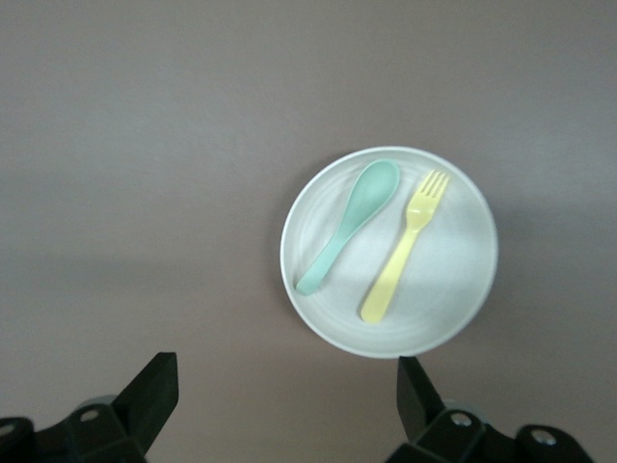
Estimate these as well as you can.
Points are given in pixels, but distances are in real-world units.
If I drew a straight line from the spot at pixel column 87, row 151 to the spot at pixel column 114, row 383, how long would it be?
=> about 230 mm
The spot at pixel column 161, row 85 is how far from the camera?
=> about 341 mm
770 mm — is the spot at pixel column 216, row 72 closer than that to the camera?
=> yes
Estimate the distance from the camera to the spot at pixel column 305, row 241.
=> about 356 mm
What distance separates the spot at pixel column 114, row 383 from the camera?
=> about 375 mm
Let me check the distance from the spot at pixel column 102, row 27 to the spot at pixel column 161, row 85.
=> about 72 mm
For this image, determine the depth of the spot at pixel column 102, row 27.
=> about 335 mm
